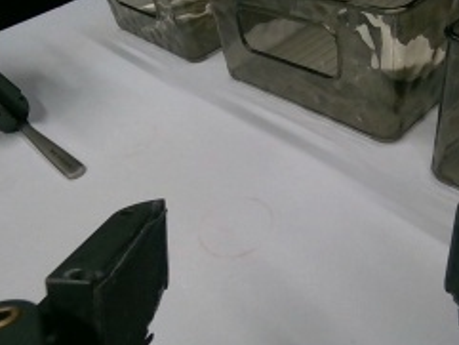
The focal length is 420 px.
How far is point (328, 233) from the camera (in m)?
0.199
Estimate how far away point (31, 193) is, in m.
0.264
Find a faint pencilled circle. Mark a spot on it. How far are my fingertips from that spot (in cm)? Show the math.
Where the fingertips would meet: at (298, 218), depth ≈ 11.2 cm
Faint pencilled circle: at (237, 225), depth ≈ 21.4 cm
Ahead = object depth - fingertip depth = 21.4 - 11.2 = 10.2 cm
Right of the fingertips ≈ -2.4 cm
Down from the fingertips ≈ 1.0 cm
Straight-line distance = √(ahead² + right² + down²) = √(10.2² + (-2.4)² + 1.0²) = 10.5 cm
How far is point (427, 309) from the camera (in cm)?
16.4
